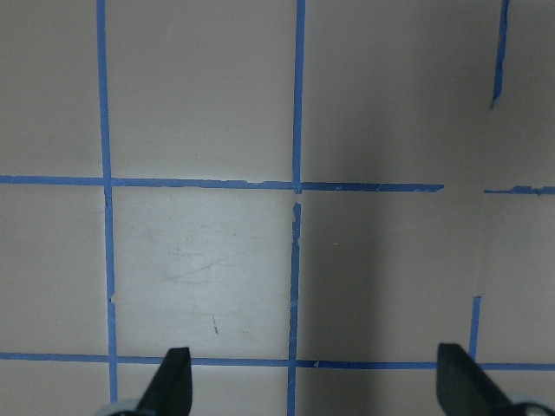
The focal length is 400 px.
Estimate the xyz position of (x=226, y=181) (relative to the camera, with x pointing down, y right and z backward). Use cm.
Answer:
(-3.6, -6.7, -51.0)

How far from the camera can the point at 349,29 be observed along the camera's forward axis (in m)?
0.485

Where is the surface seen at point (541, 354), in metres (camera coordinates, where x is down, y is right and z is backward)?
(0.197, 0.354, -0.541)

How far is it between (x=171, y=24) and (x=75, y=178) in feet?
0.739

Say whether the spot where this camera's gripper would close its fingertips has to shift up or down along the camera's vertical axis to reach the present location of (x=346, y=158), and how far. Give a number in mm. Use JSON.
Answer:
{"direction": "up", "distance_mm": 122}

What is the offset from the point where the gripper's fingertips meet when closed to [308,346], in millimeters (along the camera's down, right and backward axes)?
(126, 26, -379)

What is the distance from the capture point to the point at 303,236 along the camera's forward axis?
1.704 feet

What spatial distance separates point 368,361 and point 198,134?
0.374 meters

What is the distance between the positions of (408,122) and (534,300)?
0.292m

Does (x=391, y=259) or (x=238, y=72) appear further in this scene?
(x=391, y=259)

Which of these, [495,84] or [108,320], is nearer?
[495,84]

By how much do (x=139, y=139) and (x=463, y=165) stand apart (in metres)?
0.409

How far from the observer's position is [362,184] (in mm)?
510

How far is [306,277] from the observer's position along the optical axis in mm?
527

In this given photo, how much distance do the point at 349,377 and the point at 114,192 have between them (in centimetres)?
39.5

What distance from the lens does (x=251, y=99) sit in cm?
49.6

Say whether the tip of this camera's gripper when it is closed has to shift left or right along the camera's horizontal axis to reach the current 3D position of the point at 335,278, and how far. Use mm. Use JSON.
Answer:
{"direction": "right", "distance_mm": 60}

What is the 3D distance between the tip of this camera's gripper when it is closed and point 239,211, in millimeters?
365

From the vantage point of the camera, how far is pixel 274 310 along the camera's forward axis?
1.750ft

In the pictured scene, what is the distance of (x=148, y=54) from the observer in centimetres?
48.9

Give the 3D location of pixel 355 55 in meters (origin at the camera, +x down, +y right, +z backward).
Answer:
(-0.188, 0.093, -0.489)

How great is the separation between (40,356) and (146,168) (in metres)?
0.298

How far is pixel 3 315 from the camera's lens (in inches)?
21.03

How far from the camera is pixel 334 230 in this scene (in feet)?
1.701
